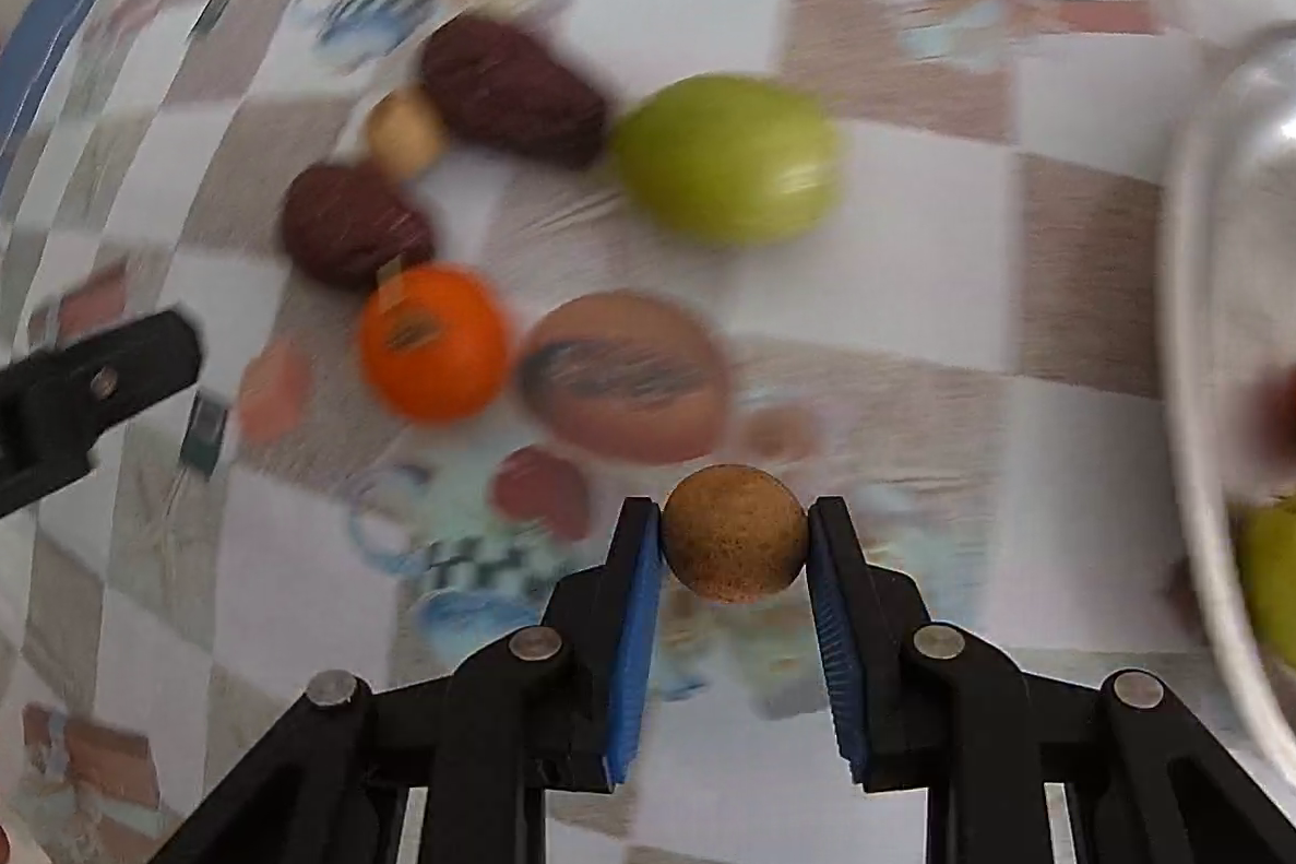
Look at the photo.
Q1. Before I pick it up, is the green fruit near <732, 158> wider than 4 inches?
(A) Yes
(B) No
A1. B

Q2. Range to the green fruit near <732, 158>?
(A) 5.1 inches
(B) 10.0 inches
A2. A

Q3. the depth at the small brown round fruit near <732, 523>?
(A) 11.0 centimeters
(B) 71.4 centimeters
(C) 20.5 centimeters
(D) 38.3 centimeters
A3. A

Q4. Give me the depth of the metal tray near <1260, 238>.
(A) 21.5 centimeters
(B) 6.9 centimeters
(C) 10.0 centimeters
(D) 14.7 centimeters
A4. D

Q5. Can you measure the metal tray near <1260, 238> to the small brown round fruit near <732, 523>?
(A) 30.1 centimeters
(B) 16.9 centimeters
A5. B

